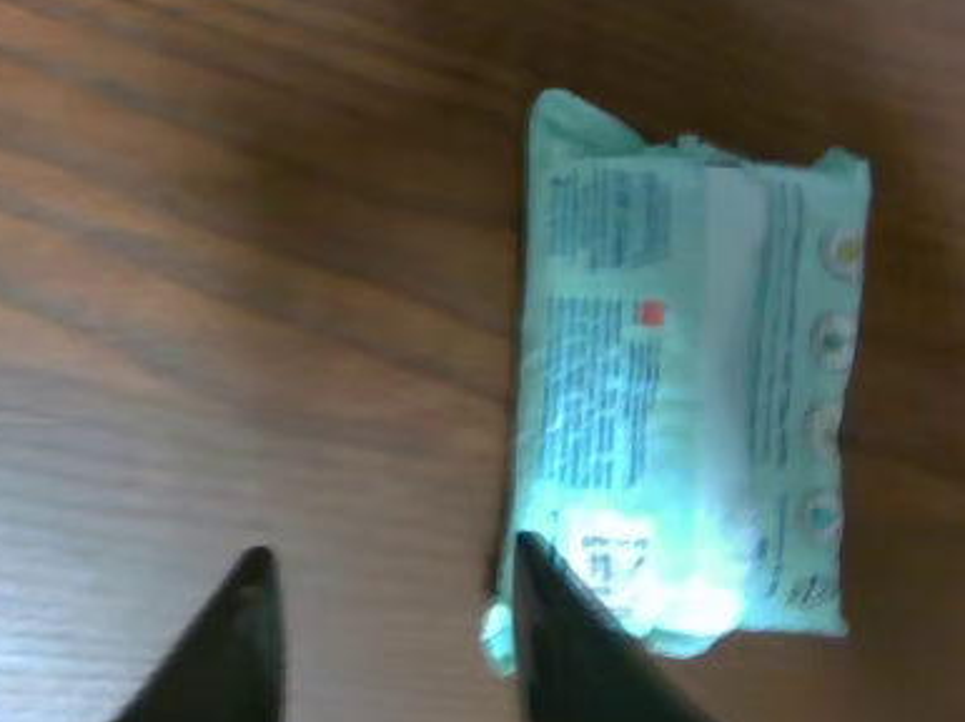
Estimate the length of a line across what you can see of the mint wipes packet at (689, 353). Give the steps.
True span ~ 12.1 cm
Endpoints: (662, 652), (709, 145)
Apparent span = sqrt((709 - 662)**2 + (652 - 145)**2) = 509 px
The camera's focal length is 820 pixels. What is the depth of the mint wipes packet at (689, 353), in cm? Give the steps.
Distance from the camera = focal length * true span / apparent span = 820 * 12.1 / 509 = 19.5 cm
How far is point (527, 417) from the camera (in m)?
0.186
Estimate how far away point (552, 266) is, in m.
0.183
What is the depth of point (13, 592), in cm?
16.9
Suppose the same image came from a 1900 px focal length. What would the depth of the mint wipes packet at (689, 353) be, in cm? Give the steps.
Distance from the camera = focal length * true span / apparent span = 1900 * 12.1 / 509 = 45.2 cm
